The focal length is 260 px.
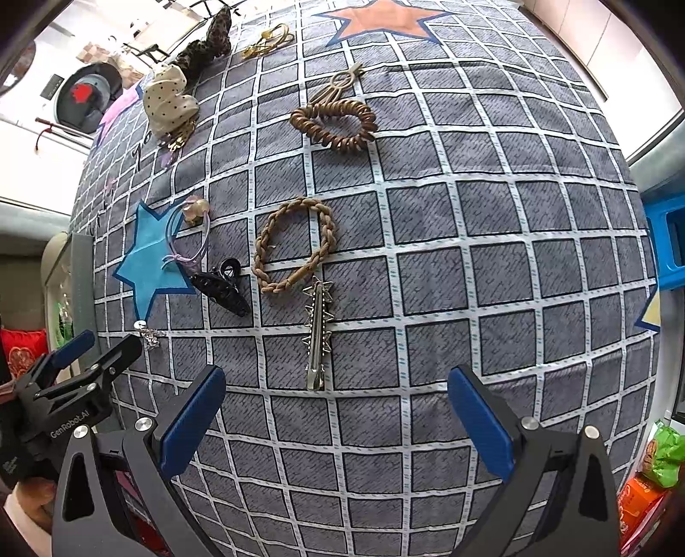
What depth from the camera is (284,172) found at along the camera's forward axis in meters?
0.165

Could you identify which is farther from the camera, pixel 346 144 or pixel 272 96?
pixel 272 96

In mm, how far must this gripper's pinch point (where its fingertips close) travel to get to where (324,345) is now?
22

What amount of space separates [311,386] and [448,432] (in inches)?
3.40

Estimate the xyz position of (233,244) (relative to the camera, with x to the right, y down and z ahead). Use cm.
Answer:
(-7.1, -3.4, 17.1)

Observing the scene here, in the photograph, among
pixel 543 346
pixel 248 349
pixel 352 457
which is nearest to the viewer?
pixel 543 346

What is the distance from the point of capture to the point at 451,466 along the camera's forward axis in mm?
127

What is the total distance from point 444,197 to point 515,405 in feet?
0.435

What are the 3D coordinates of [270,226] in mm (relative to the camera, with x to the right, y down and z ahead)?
(-41, -41, 158)

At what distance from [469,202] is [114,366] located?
25.1cm

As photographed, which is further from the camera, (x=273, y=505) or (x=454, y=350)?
(x=273, y=505)

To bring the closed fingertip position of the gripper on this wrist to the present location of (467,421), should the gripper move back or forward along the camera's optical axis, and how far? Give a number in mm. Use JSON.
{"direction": "back", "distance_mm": 46}

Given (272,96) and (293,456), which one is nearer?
(293,456)

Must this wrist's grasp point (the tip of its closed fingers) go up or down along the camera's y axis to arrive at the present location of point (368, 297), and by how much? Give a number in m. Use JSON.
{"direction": "up", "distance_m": 0.034}

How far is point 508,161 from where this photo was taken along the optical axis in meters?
0.128

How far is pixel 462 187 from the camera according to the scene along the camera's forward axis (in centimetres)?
13.5

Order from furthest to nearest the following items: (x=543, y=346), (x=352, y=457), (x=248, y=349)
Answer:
(x=248, y=349) → (x=352, y=457) → (x=543, y=346)

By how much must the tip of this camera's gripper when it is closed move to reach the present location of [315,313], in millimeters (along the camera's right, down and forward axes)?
(-12, -25, 19)

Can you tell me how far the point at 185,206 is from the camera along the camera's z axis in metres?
0.177

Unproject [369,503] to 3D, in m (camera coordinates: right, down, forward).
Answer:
(0.023, 0.144, 0.137)

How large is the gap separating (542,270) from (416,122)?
0.405 feet

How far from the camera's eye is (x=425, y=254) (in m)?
0.141

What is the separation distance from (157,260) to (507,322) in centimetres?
26.6

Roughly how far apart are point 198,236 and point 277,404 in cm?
13.6

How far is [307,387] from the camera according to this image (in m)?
0.140

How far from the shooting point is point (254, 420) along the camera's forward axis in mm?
160

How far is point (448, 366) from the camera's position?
13.3cm
